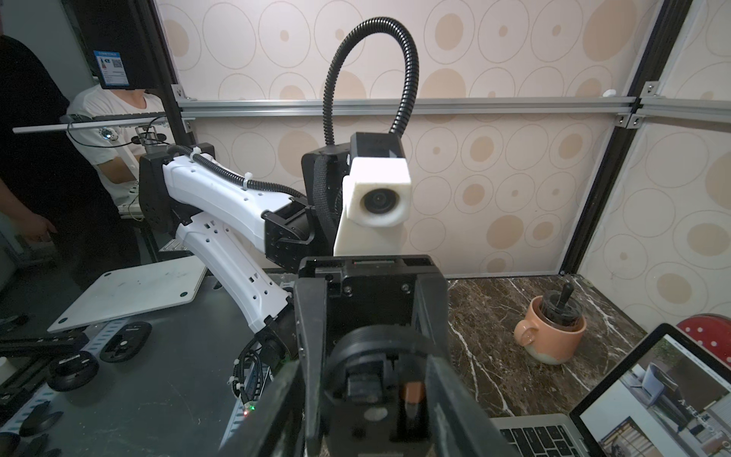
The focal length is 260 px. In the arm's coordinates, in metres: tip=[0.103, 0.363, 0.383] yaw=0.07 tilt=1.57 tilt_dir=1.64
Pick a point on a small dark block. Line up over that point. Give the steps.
Small dark block: at (362, 385)
Going straight down, the gripper lands at: (365, 390)
Offset right in the picture ≈ -0.002 m
Offset up in the picture ≈ 0.001 m
Picture right, in the arm's axes = (cos(yaw), sin(yaw)) = (cos(0.07), sin(0.07)) = (0.998, 0.070)
Picture up, in the arm's axes = (-sin(yaw), cos(yaw)) = (-0.070, 0.998)
Move = offset right × picture right + offset up × picture up = -0.002 × (0.998, 0.070) + 0.001 × (-0.070, 0.998) = (-0.002, 0.001) m
New position = tip + move = (0.103, 0.363) + (-0.002, 0.001) = (0.101, 0.364) m
Distance to move = √((-0.002)² + 0.001²) = 0.002 m
Lined up to begin with (within 0.02 m)? 0.002 < 0.02, so yes
